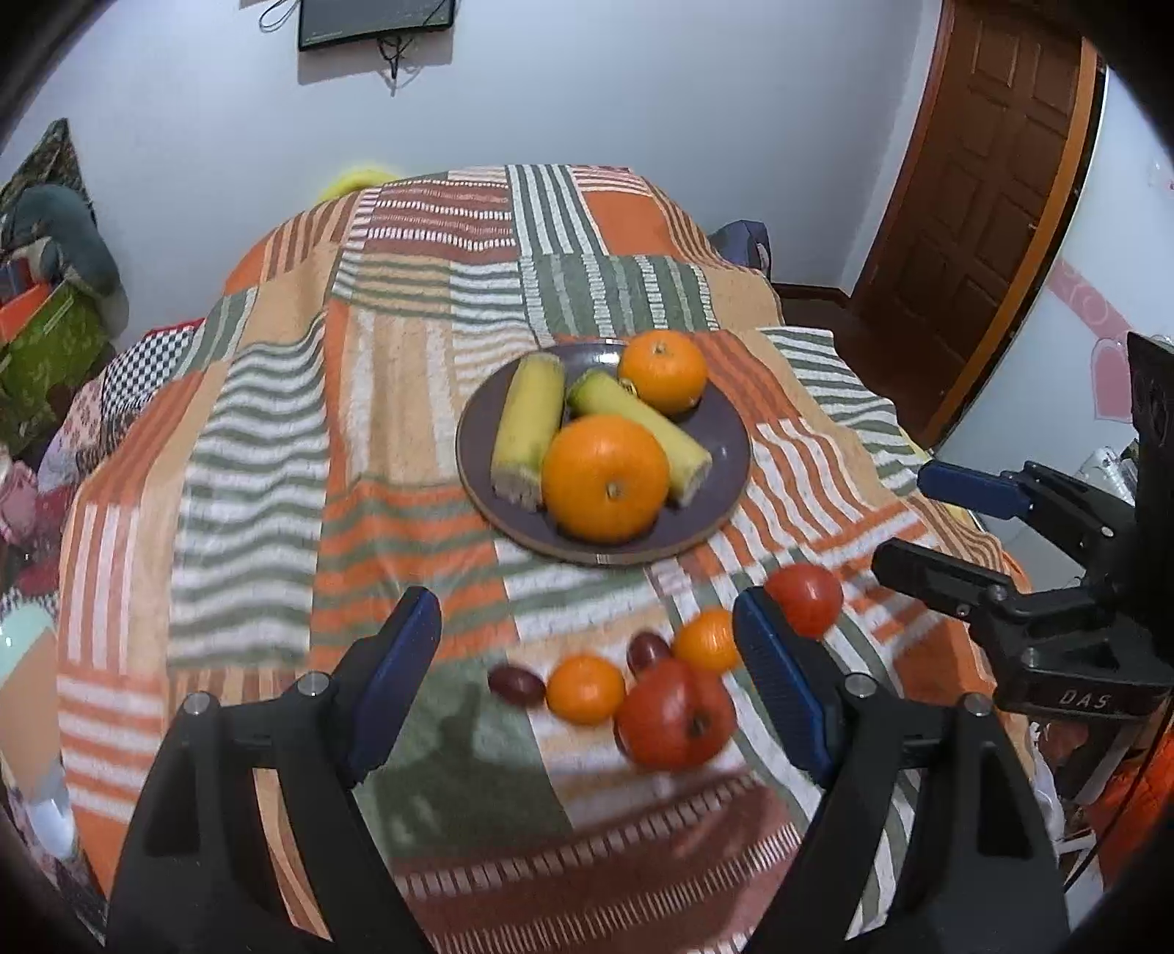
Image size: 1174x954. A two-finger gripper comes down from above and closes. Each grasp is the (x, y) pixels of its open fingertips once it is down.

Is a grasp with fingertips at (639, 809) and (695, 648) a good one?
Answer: Yes

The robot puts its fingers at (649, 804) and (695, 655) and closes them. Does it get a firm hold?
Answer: Yes

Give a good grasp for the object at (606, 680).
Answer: [[555, 649], [731, 743]]

